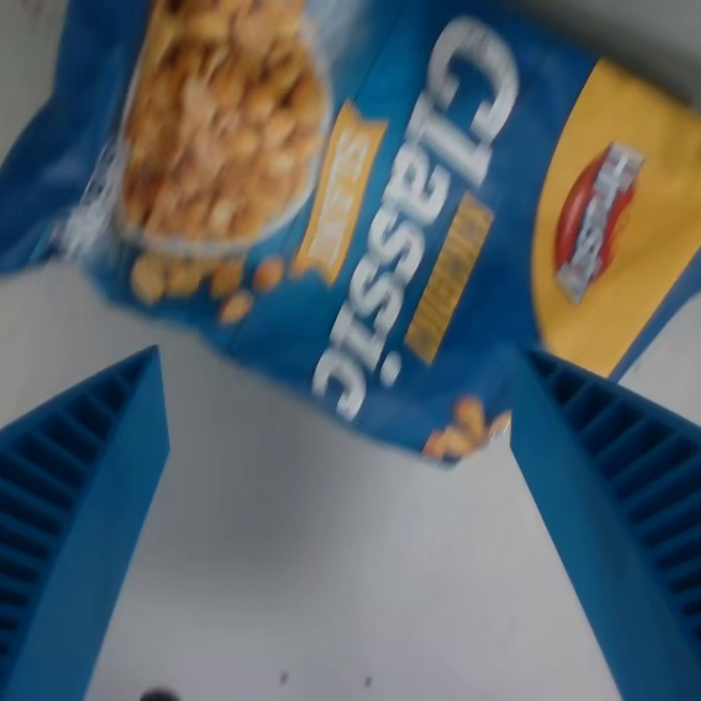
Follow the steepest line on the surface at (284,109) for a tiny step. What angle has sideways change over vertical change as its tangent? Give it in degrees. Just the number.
84
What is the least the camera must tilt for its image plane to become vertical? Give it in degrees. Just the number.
68
